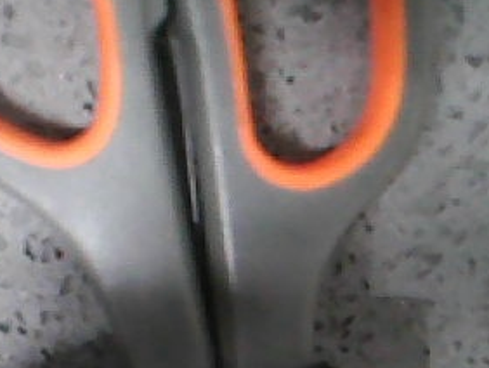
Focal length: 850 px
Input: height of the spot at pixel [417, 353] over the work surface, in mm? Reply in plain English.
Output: It's 0 millimetres up.
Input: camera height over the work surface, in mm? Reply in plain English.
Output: The camera is at 131 millimetres.
